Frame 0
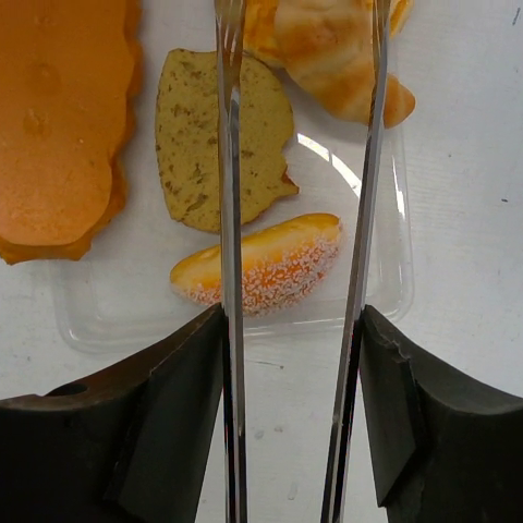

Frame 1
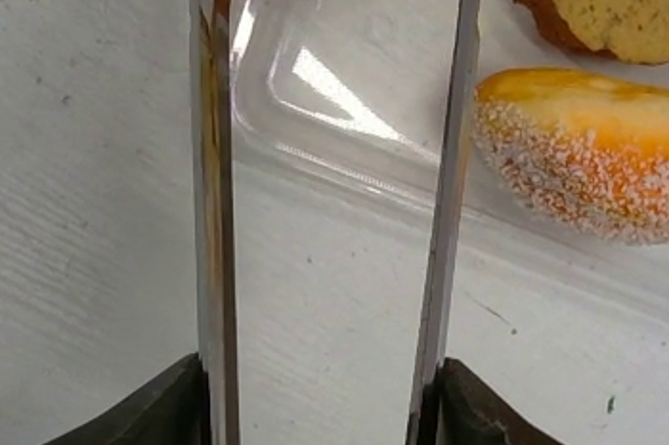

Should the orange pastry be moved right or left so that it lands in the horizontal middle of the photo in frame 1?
left
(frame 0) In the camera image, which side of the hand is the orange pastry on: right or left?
left
